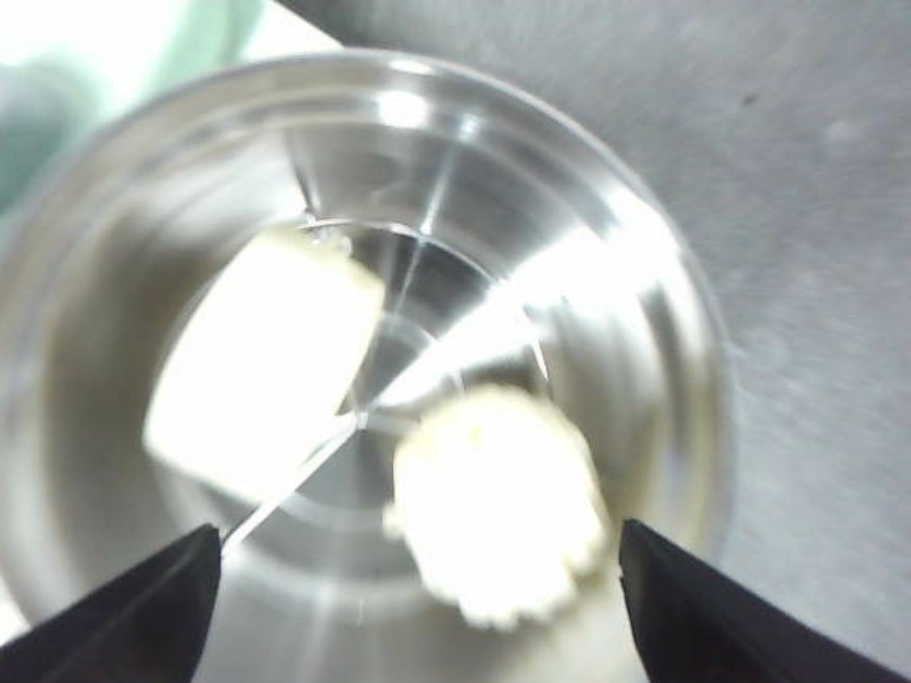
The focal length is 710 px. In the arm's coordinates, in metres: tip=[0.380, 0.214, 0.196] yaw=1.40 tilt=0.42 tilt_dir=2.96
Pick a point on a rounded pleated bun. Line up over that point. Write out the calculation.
Rounded pleated bun: at (504, 505)
Spot straight below the gripper: (421, 506)
Error right in the image ~ 0.020 m
Error up in the image ~ 0.002 m
Image right, in the arm's axes = (cos(yaw), sin(yaw)) = (cos(1.40), sin(1.40)) = (0.170, 0.985)
Image up, in the arm's axes = (-sin(yaw), cos(yaw)) = (-0.985, 0.170)
Move = error right * image right + error up * image up = 0.020 * (0.170, 0.985) + 0.002 * (-0.985, 0.170) = (0.001, 0.020) m
Goal = tip + move = (0.380, 0.214) + (0.001, 0.020) = (0.381, 0.234) m
Distance to move = sqrt(0.001**2 + 0.020**2) = 0.02002 m
Lined up to begin with (within 0.02 m)? 0.02002 >= 0.02, so no
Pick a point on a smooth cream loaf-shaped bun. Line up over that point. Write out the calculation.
Smooth cream loaf-shaped bun: at (261, 365)
Spot straight below the gripper: (421, 506)
Error right in the image ~ -0.035 m
Error up in the image ~ 0.034 m
Image right, in the arm's axes = (cos(yaw), sin(yaw)) = (cos(1.40), sin(1.40)) = (0.170, 0.985)
Image up, in the arm's axes = (-sin(yaw), cos(yaw)) = (-0.985, 0.170)
Move = error right * image right + error up * image up = -0.035 * (0.170, 0.985) + 0.034 * (-0.985, 0.170) = (-0.039, -0.029) m
Goal = tip + move = (0.380, 0.214) + (-0.039, -0.029) = (0.341, 0.185) m
Distance to move = sqrt((-0.039)**2 + (-0.029)**2) = 0.049 m
Lined up to begin with (within 0.02 m)? 0.049 >= 0.02, so no
